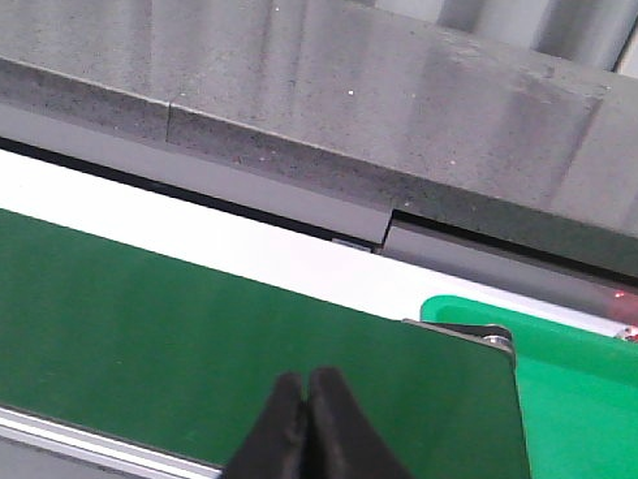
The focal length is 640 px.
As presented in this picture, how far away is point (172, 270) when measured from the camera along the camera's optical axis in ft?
1.366

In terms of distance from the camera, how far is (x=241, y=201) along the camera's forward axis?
2.030ft

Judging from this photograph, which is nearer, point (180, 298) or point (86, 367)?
point (86, 367)

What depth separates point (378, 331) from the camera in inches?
16.28

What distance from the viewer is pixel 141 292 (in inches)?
15.43

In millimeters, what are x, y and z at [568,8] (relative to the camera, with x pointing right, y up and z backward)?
(410, 380, -1076)

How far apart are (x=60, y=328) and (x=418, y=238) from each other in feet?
1.168

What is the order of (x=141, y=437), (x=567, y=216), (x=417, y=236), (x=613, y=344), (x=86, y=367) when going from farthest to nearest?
(x=417, y=236) → (x=567, y=216) → (x=613, y=344) → (x=86, y=367) → (x=141, y=437)

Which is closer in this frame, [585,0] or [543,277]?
[543,277]

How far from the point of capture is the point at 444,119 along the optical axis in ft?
2.317

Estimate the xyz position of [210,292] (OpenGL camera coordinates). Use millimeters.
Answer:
(-69, -34, -407)

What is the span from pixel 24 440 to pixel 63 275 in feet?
0.366

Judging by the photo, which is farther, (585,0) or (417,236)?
(585,0)

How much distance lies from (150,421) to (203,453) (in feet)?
0.105

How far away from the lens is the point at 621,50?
3.561 feet

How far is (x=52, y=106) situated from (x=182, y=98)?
119 mm

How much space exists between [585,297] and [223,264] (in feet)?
1.121

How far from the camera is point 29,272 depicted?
0.383 m

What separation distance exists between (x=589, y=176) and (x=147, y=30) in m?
0.497

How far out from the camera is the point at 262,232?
1.982ft

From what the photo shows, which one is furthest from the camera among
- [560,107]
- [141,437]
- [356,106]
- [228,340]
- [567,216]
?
[560,107]

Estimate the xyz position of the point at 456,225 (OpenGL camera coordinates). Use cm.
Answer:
(12.5, 1.2, -58.6)

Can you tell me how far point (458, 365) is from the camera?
1.326 ft
